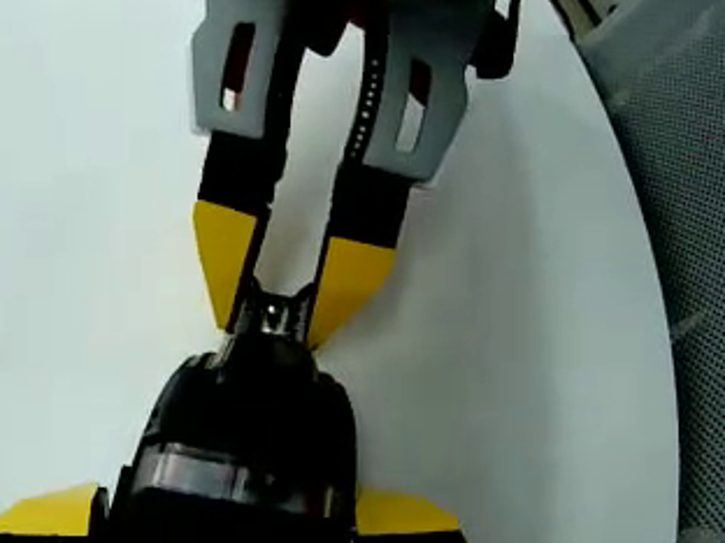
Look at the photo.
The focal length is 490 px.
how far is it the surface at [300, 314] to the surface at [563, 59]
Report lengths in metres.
0.281
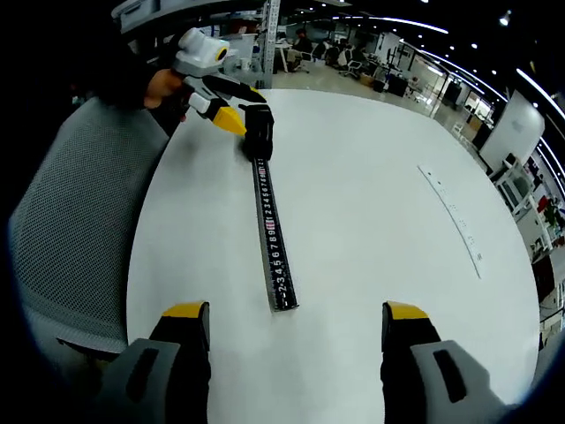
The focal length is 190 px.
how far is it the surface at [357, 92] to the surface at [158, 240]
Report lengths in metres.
3.879
